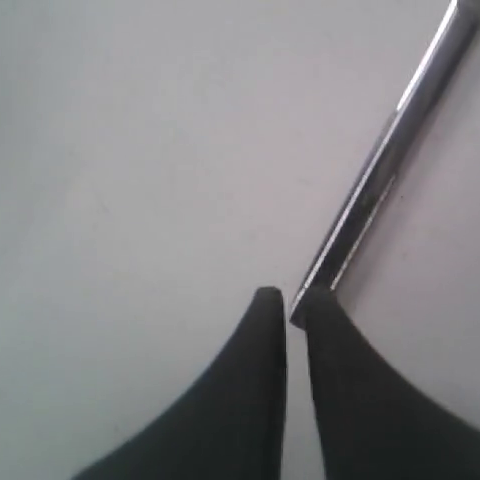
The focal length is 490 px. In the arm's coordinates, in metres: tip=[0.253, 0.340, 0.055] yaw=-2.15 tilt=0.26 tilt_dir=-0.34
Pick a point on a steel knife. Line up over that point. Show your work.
Steel knife: pixel (389, 165)
Spot straight below the gripper: (292, 302)
Offset right in the picture ≈ 0.031 m
Offset up in the picture ≈ 0.046 m
Picture right, in the arm's axes = (cos(yaw), sin(yaw)) = (cos(-2.15), sin(-2.15)) = (-0.547, -0.837)
Picture up, in the arm's axes = (-sin(yaw), cos(yaw)) = (0.837, -0.547)
Move = offset right × picture right + offset up × picture up = 0.031 × (-0.547, -0.837) + 0.046 × (0.837, -0.547) = (0.022, -0.051) m
New position = tip + move = (0.253, 0.340) + (0.022, -0.051) = (0.275, 0.289) m
Length of the move = √(0.022² + (-0.051)²) = 0.056 m
Lined up before the move (within 0.02 m)? 0.056 ≥ 0.02, so no
